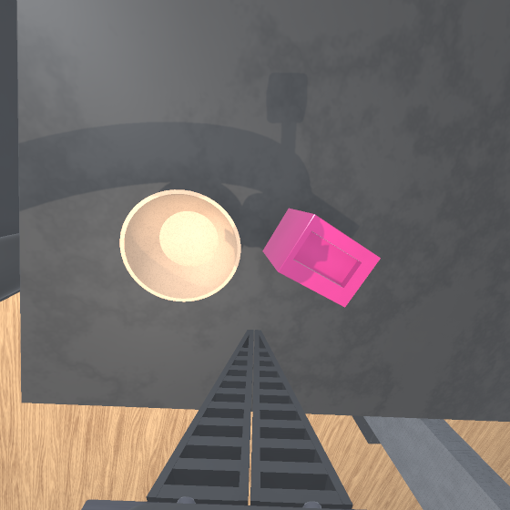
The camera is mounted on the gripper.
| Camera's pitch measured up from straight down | 19 deg |
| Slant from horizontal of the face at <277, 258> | 90 deg |
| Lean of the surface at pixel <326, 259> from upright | 90 deg |
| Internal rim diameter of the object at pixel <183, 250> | 4 in |
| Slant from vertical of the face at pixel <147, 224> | 28 deg |
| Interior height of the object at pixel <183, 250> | 2 in |
